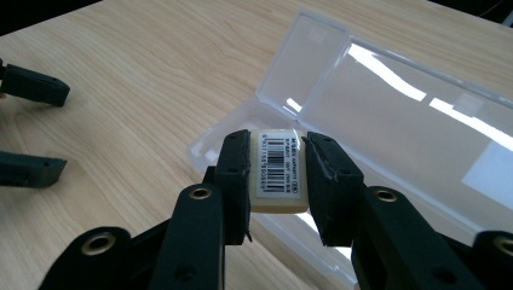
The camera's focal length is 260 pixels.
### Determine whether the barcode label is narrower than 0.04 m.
yes

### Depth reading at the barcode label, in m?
Roughly 0.103 m from the viewpoint.

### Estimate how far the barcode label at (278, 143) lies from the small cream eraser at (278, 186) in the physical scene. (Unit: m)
Best guess: 0.018 m.

